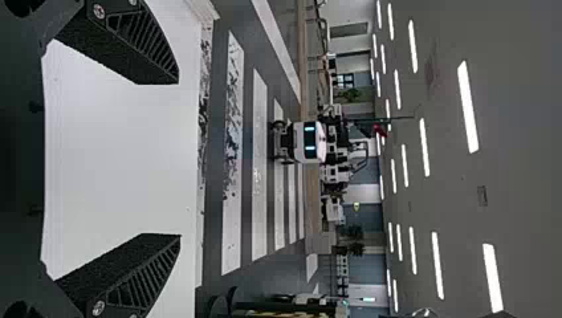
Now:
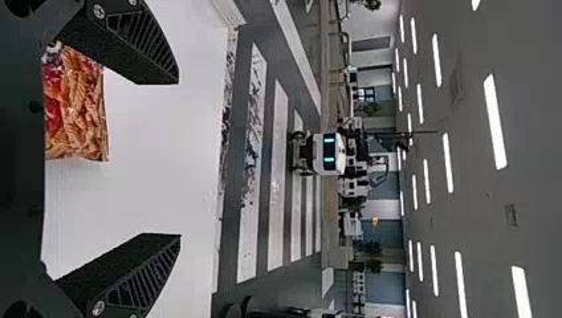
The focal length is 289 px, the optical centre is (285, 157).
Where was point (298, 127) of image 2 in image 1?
[278, 116]
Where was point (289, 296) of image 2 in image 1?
[274, 283]
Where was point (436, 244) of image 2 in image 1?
[414, 225]
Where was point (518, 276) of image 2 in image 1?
[489, 251]
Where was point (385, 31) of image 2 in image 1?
[362, 16]
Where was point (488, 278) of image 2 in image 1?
[462, 256]
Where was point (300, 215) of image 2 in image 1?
[283, 204]
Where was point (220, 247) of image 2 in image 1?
[203, 240]
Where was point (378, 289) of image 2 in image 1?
[360, 271]
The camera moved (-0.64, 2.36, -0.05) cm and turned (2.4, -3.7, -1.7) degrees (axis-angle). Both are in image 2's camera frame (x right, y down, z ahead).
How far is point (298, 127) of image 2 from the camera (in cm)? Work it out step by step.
In image 1: (278, 116)
Lens distortion: small
Without the rotation = (278, 116) rotated by (-2.4, 3.7, 1.7) degrees = (298, 128)
Disparity in y = 128 - 127 = 1 px, too small to triangulate
Depth by eye ~ 468.1 cm
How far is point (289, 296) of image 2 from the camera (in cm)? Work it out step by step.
In image 1: (274, 283)
Lens distortion: small
Without the rotation = (274, 283) rotated by (-2.4, 3.7, 1.7) degrees = (289, 297)
Disparity in y = 297 - 296 = 1 px, too small to triangulate
Depth by eye ~ 382.8 cm
